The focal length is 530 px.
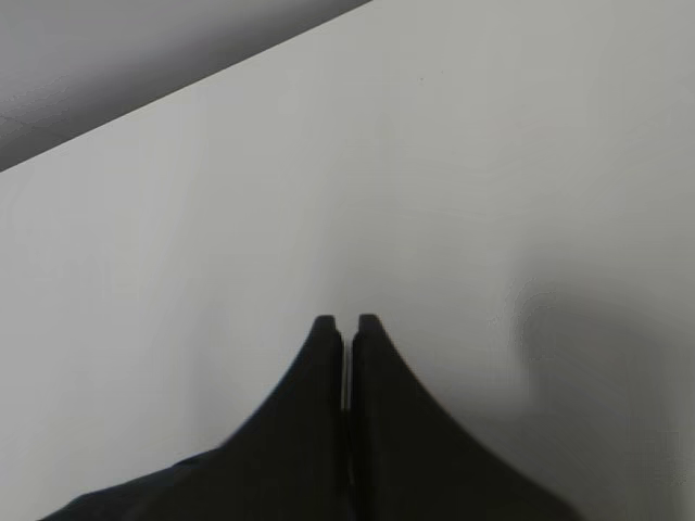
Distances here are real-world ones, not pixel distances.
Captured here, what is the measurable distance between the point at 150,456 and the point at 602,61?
0.269m

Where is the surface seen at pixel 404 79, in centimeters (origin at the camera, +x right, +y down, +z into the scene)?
(2.4, -7.0, 23.2)

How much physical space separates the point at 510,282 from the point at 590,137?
0.058 metres

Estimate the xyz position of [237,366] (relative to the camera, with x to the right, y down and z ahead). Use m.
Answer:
(-0.053, 0.060, 0.252)

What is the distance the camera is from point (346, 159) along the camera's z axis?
24.1cm

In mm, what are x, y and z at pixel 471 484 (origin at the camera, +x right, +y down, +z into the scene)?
(14, 28, 62)

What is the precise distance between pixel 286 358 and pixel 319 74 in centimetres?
13.6

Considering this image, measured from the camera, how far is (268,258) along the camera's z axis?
255 millimetres

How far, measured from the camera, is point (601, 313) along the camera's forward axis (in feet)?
0.577

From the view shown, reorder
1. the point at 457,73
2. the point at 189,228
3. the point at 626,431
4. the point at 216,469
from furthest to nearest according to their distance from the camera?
the point at 189,228, the point at 457,73, the point at 626,431, the point at 216,469

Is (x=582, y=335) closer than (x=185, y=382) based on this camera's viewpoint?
Yes

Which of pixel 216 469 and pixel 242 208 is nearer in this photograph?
pixel 216 469

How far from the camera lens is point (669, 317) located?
166 mm

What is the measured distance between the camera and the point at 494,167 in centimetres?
20.3

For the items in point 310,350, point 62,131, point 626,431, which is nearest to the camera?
point 310,350

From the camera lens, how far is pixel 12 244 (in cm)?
37.7

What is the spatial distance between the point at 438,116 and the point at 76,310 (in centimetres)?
24.7

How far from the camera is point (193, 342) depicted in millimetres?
270

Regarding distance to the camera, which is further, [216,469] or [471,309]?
[471,309]

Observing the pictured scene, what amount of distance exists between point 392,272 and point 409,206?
0.093 feet

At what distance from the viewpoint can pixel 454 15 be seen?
0.225 meters

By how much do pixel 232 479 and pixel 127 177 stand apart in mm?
294

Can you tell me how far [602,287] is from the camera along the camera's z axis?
0.177 m
